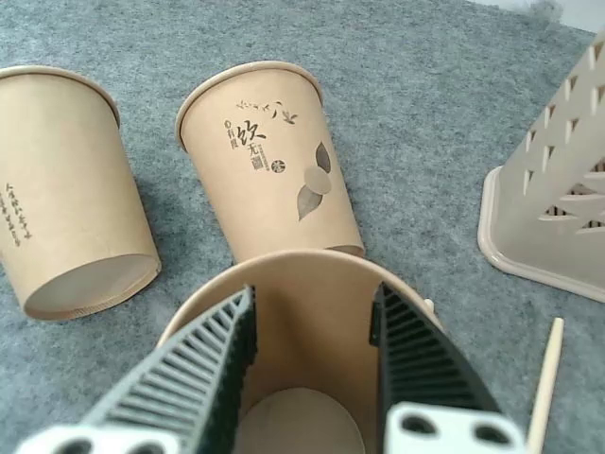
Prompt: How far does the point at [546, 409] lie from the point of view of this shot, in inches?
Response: Somewhere near 7.4 in.

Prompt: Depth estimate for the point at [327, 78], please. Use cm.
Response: About 29.2 cm.

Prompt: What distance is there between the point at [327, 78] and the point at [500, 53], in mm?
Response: Estimated: 136 mm.

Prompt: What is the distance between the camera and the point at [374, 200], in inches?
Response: The point at [374, 200] sits about 9.6 in away.

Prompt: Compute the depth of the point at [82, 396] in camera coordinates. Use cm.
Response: About 18.2 cm.

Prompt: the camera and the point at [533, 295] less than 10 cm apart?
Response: no

